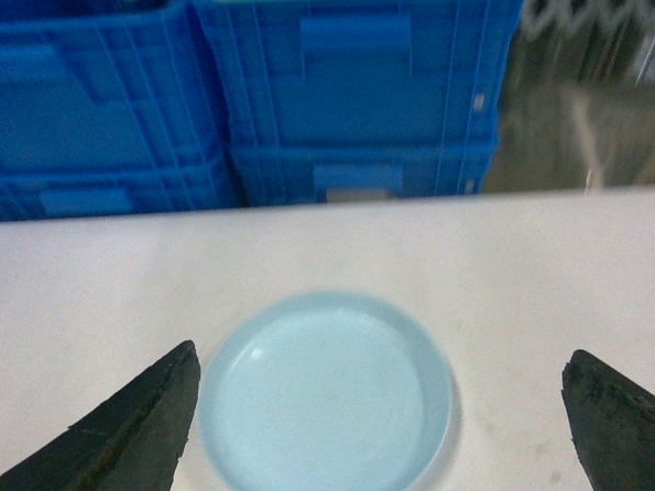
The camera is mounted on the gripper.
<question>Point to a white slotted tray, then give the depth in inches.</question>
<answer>no white slotted tray in this image</answer>
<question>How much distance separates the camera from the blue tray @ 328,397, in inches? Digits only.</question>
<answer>13.2</answer>
